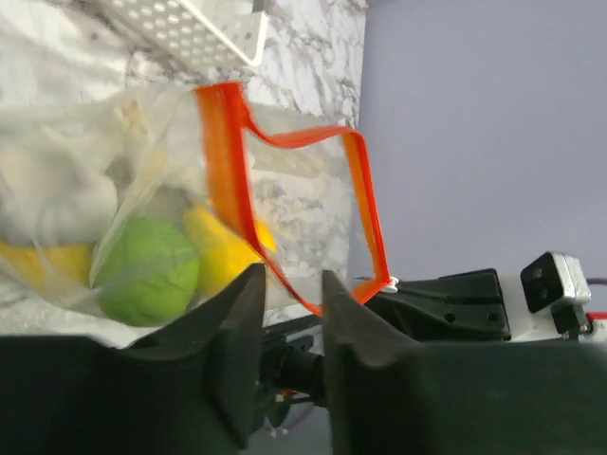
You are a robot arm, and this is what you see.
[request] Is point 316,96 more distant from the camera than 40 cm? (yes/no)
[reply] yes
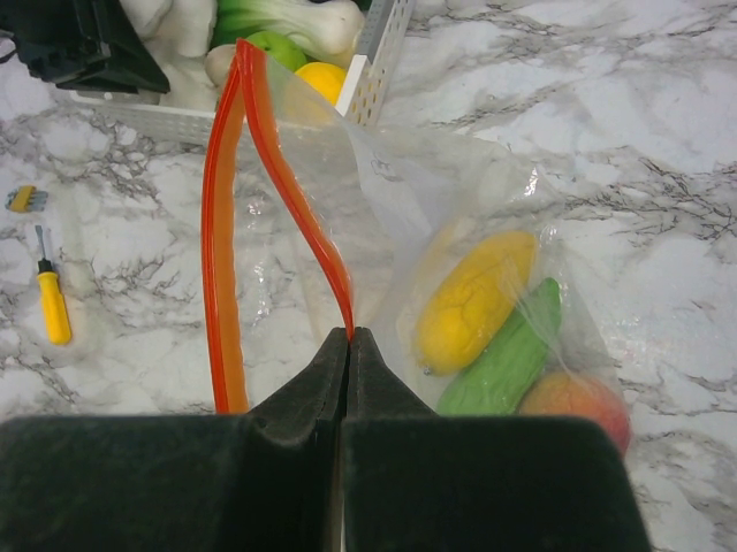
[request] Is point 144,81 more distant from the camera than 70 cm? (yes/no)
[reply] no
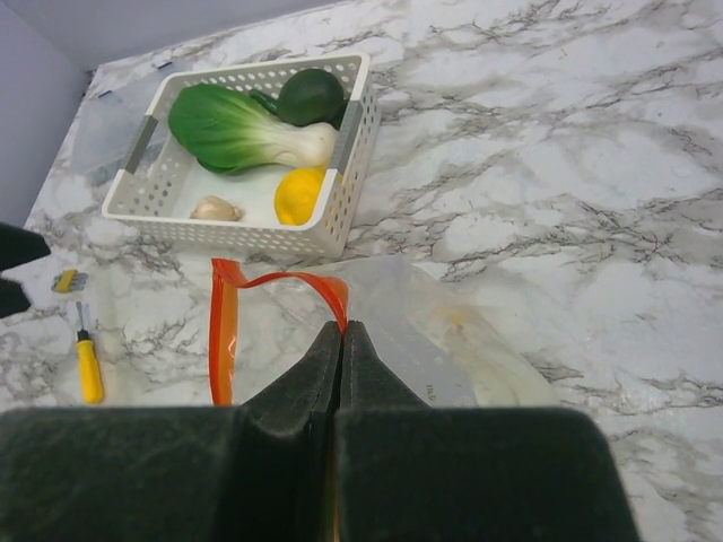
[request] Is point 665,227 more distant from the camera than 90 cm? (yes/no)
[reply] no
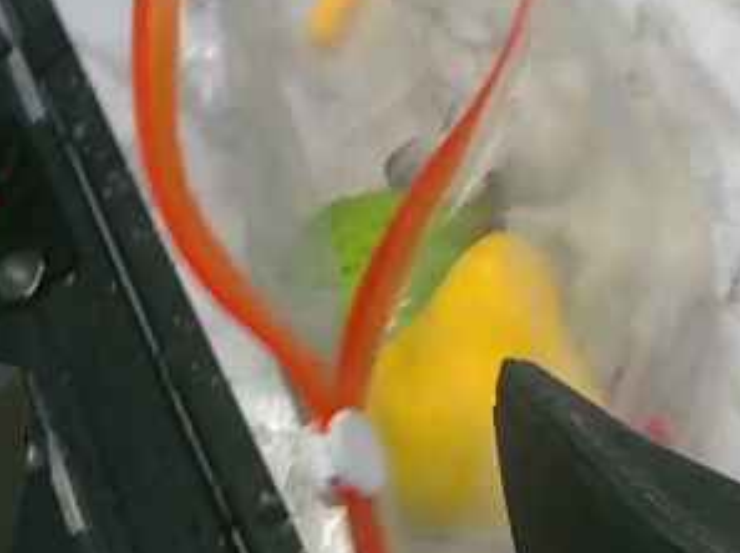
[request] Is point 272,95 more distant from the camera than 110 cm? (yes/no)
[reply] no
